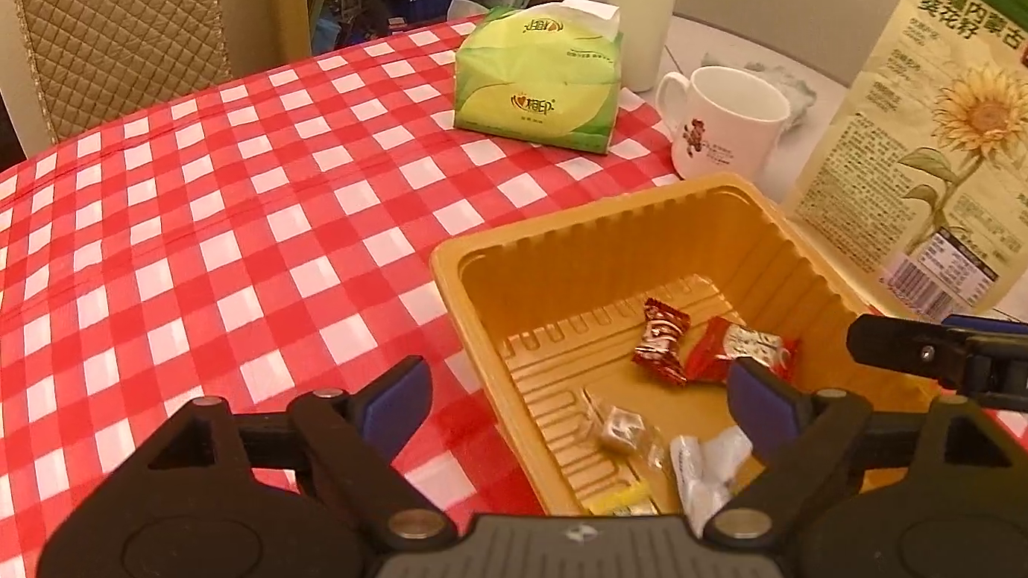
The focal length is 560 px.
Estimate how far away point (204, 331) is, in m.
0.283
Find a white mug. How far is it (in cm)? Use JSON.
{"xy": [726, 124], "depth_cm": 39.7}
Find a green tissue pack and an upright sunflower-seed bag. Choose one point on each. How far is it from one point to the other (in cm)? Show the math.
Green tissue pack: pixel (536, 86), depth ≈ 42.4 cm
Upright sunflower-seed bag: pixel (961, 146), depth ≈ 32.6 cm
Difference across the image ≈ 31.0 cm
Depth difference = 42.4 - 32.6 = 9.8 cm
Distance = √(difference across the image² + depth difference²) = √(31.0² + 9.8²) = 32.5 cm
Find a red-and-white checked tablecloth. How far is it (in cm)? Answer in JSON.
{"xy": [223, 235], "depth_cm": 33.7}
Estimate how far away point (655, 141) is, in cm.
48.8
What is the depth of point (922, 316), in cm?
36.1
